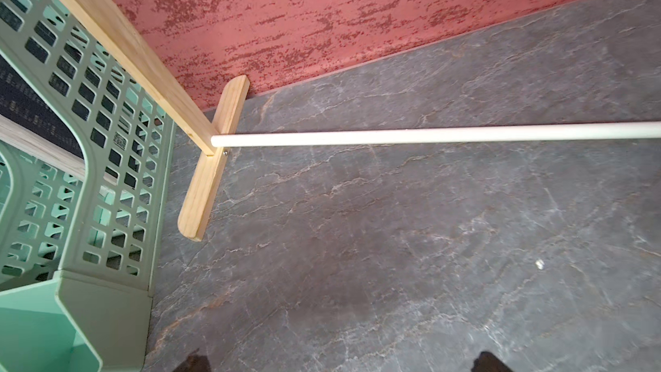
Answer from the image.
Operator: What is the Euclidean distance from the gripper fingertips to the organizer @ (47, 312) (centimeters)?
Robot: 32.3
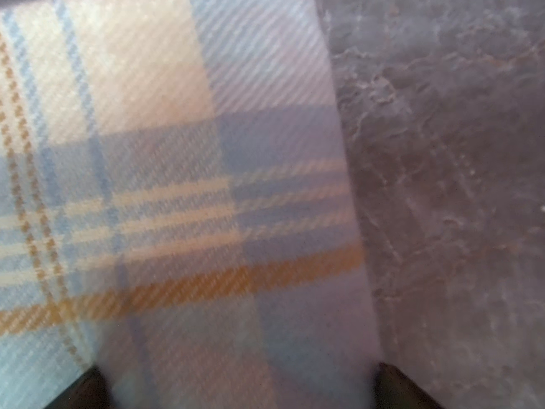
Operator: What is the Euclidean distance from the gripper fingertips to the cloth @ (96, 194) (centimeters)?
Robot: 7.5
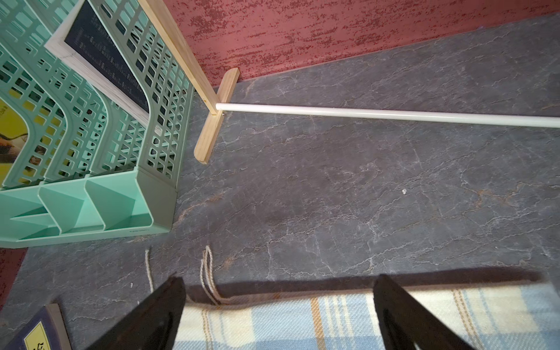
Operator: What is the Euclidean distance from the gripper fingertips to the organizer @ (90, 183) (centimeters)?
Robot: 33.5
